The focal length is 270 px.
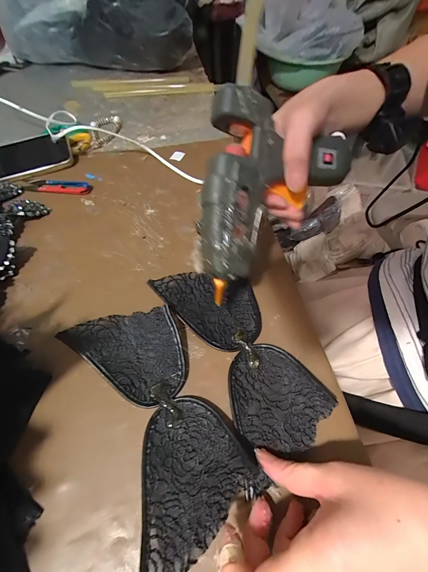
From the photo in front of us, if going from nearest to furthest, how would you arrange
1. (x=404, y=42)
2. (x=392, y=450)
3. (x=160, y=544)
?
(x=160, y=544) < (x=392, y=450) < (x=404, y=42)

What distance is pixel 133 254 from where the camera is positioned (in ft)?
1.09

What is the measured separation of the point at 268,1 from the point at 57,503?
121.1 centimetres

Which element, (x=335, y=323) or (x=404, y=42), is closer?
(x=335, y=323)

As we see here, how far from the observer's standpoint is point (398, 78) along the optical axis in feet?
0.96

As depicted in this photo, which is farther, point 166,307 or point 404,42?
point 404,42

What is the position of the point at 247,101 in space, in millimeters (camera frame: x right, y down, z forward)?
(27, -149, 215)

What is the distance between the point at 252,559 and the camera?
16.5 centimetres

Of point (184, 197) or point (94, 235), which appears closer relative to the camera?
point (94, 235)

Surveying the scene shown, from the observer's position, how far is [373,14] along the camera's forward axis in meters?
0.97

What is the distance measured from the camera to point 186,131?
49.4cm

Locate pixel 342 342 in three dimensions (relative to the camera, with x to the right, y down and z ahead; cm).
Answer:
(17.0, 7.4, 35.0)

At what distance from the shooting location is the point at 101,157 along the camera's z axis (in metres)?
0.45

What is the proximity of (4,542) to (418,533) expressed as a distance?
0.852 feet

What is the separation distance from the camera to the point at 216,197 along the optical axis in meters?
0.22

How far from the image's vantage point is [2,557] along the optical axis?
0.590ft

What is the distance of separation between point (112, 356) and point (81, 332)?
0.04 metres

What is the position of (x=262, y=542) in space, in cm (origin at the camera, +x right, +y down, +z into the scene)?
(3.2, 16.7, 17.3)

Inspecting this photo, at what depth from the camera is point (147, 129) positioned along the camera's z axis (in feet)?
1.65

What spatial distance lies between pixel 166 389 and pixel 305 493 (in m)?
0.13

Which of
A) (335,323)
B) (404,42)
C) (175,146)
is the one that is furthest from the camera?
(404,42)

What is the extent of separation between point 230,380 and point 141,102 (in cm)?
59.1

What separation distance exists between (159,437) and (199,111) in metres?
0.57
